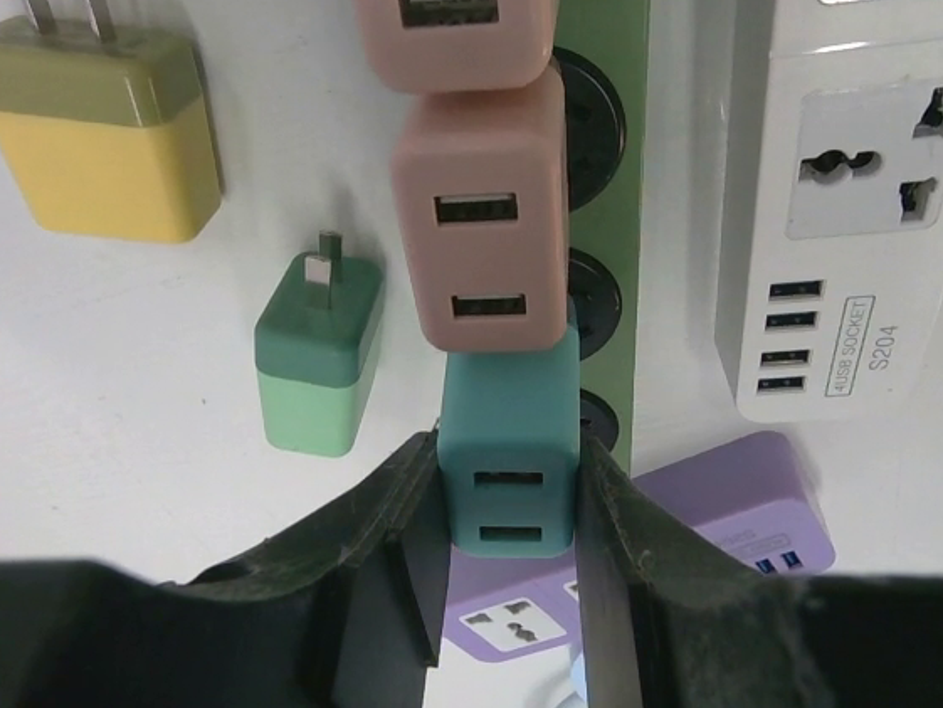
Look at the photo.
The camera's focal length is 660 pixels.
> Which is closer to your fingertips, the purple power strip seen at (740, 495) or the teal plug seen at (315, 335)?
teal plug
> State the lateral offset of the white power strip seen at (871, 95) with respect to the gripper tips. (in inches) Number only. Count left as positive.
-2.8
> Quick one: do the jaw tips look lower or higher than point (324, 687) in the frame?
higher
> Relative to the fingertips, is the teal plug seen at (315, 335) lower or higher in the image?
higher
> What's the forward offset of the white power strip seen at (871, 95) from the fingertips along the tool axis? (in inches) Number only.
1.7
